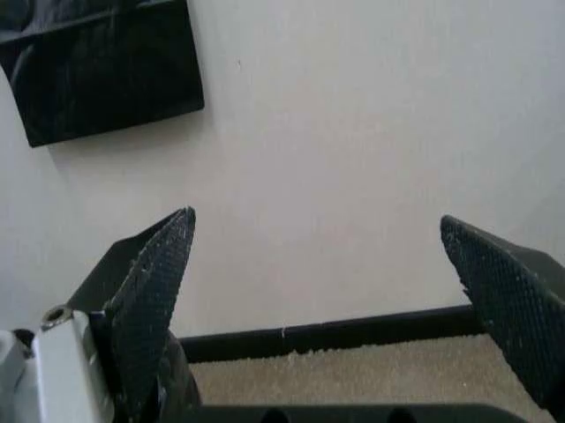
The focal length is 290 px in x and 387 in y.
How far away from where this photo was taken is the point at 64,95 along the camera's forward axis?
44.8 cm

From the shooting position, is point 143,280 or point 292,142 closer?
point 143,280

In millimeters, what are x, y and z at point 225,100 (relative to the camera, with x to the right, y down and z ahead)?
(-83, -135, 455)

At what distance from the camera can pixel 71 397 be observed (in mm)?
54

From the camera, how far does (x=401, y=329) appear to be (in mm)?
570

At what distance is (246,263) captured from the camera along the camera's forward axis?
55.5 centimetres

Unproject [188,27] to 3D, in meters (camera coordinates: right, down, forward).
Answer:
(-0.128, -0.200, 0.409)

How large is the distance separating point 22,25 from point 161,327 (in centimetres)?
52.6

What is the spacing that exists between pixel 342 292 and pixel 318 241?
0.098m

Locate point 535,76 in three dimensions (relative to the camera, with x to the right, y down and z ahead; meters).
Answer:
(0.374, -0.149, 0.408)

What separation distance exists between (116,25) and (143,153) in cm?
15.3

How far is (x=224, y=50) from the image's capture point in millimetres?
431

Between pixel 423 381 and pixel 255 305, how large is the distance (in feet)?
1.087

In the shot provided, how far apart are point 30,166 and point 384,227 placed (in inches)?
25.52

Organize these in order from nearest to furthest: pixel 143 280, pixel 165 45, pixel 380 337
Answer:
pixel 143 280 → pixel 165 45 → pixel 380 337

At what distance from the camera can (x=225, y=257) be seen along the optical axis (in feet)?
1.816

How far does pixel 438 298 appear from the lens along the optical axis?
54.7cm

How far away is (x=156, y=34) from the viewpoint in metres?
0.410

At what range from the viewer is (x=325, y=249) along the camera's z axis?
0.530 meters

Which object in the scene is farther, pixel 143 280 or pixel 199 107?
pixel 199 107

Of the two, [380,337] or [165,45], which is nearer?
[165,45]

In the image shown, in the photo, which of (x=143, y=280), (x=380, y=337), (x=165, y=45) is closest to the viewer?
(x=143, y=280)

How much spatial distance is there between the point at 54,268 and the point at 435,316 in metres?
0.782
